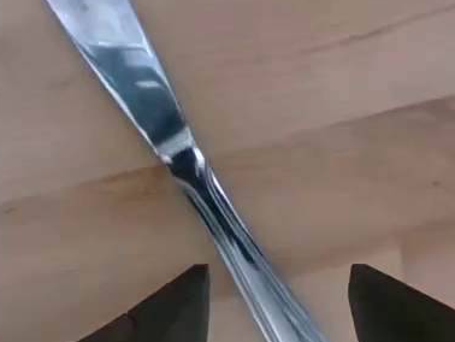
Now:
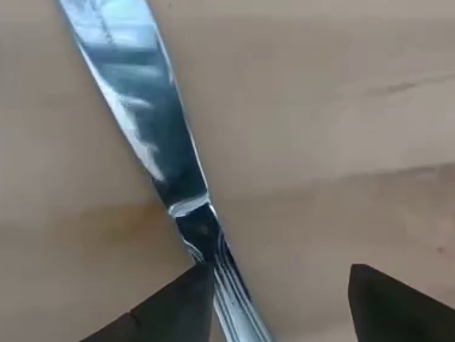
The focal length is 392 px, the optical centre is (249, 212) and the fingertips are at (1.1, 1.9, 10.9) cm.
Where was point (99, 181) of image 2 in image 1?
[105, 152]
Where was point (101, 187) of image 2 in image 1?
[108, 156]
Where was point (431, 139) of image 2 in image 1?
[415, 78]
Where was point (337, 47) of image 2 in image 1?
[311, 2]
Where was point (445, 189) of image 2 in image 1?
[435, 125]
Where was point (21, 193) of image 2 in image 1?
[42, 169]
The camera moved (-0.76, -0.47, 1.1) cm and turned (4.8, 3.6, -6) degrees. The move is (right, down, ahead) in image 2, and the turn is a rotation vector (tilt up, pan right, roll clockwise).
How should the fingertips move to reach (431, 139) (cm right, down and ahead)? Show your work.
Match in image 1: (415, 78)
Lens distortion: small
Without the rotation = (415, 78) rotated by (-4.8, -3.6, 6) degrees = (394, 132)
Shift in x = 394 - 431 = -37 px
Pixels from centre = 394 - 249 = 145 px
Depth = (focal length × move right - pixels from centre × move ahead) / shift = (392 × (-0.76) - 145 × 1.1) / (-37) = (-297.92 - 159.5) / (-37) = -457.42 / (-37) = 12.4 cm
Right of the camera = (x - centre x) × depth / focal length = (431 - 249) × 12.4 / 392 = 5.8 cm
Down from the camera = (y - centre y) × depth / focal length = (139 - 212) × 12.4 / 392 = -2.3 cm
From the fingertips = (right, down, depth) - fingertips = (5.8, -2.3, 12.4) - (1.1, 1.9, 10.9) = (4.7, -4.2, 1.5) cm
Between the fingers? no
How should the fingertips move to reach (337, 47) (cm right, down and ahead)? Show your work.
Match in image 1: (311, 2)
Lens distortion: small
Without the rotation = (311, 2) rotated by (-4.8, -3.6, 6) degrees = (303, 50)
Shift in x = 303 - 337 = -34 px
Pixels from centre = 303 - 249 = 54 px
Depth = (focal length × move right - pixels from centre × move ahead) / shift = (392 × (-0.76) - 54 × 1.1) / (-34) = (-297.92 - 59.4) / (-34) = -357.32 / (-34) = 10.5 cm
Right of the camera = (x - centre x) × depth / focal length = (337 - 249) × 10.5 / 392 = 2.4 cm
Down from the camera = (y - centre y) × depth / focal length = (47 - 212) × 10.5 / 392 = -4.4 cm
From the fingertips = (right, down, depth) - fingertips = (2.4, -4.4, 10.5) - (1.1, 1.9, 10.9) = (1.3, -6.3, -0.4) cm
Between the fingers? no
